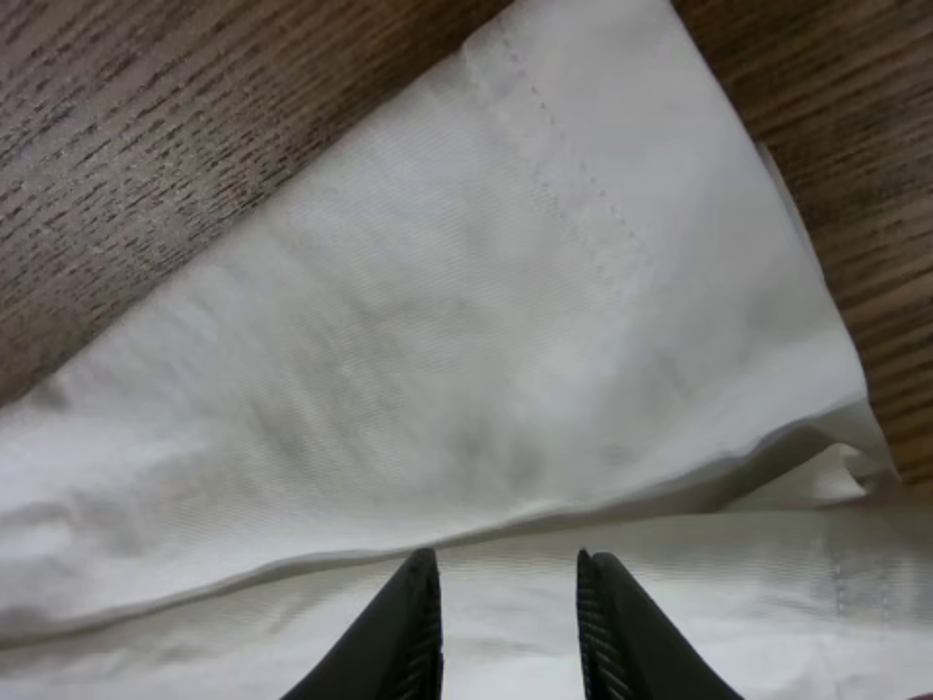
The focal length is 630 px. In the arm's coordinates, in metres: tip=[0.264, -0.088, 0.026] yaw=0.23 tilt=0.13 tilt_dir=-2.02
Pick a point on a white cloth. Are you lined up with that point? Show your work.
White cloth: at (504, 341)
Going straight down, the gripper lands at: (536, 449)
Error right in the image ≈ -0.006 m
Error up in the image ≈ 0.023 m
Image right, in the arm's axes = (cos(yaw), sin(yaw)) = (cos(0.23), sin(0.23)) = (0.974, 0.228)
Image up, in the arm's axes = (-sin(yaw), cos(yaw)) = (-0.228, 0.974)
Move = error right × image right + error up × image up = -0.006 × (0.974, 0.228) + 0.023 × (-0.228, 0.974) = (-0.011, 0.021) m
Target = tip + move = (0.264, -0.088) + (-0.011, 0.021) = (0.253, -0.067) m
Length of the move = √((-0.011)² + 0.021²) = 0.024 m
Lined up (within 0.02 m)? 0.024 ≥ 0.02, so no
